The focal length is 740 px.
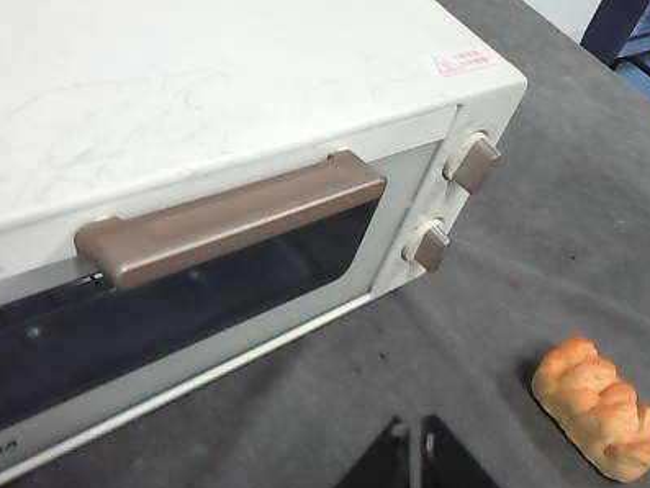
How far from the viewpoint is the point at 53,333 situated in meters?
0.321

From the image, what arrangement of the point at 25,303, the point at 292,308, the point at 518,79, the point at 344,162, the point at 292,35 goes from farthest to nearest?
the point at 292,308 > the point at 518,79 > the point at 292,35 > the point at 344,162 > the point at 25,303

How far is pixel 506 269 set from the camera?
2.076 ft

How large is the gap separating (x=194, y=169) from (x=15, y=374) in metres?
0.116

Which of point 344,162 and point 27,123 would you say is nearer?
point 27,123

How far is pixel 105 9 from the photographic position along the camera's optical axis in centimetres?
35.7

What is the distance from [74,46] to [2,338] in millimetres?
124

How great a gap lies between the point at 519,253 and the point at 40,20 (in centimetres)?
44.6

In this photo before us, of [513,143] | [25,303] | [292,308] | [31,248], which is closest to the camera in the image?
[31,248]

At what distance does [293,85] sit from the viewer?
357 millimetres

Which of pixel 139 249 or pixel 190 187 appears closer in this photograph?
pixel 139 249

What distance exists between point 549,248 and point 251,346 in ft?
1.089

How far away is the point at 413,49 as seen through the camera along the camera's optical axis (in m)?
0.415

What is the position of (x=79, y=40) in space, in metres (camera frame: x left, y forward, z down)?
(0.103, 0.335, -0.087)

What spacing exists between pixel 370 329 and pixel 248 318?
133 mm

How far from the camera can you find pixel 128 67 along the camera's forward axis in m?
0.331

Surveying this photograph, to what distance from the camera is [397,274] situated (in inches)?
20.64

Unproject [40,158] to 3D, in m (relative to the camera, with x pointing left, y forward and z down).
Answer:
(0.100, 0.279, -0.030)

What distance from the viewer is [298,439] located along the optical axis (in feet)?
1.513

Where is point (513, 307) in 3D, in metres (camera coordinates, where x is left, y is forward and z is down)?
(-0.155, 0.601, 0.052)

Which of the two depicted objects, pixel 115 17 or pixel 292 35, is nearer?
pixel 115 17

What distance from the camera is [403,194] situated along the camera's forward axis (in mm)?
440
